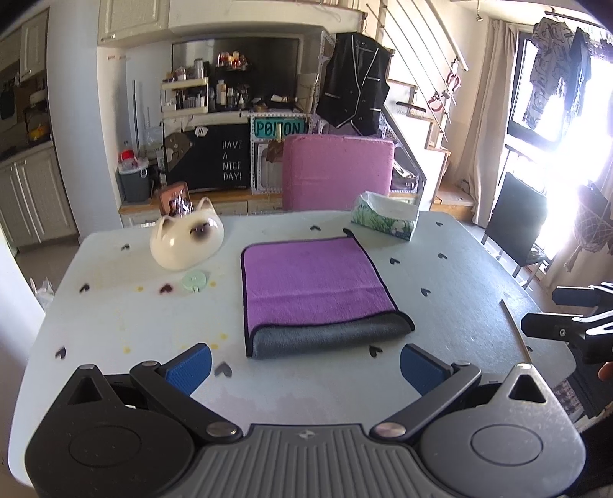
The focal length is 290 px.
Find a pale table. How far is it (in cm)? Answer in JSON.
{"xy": [460, 276], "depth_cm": 64.7}
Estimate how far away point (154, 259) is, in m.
0.601
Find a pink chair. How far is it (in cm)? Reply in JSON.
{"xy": [337, 176], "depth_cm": 174.1}
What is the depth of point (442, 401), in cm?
7.1
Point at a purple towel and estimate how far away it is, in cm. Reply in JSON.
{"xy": [312, 282], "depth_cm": 58.3}
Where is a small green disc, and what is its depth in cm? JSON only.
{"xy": [195, 277], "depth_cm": 55.5}
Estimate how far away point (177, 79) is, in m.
1.377
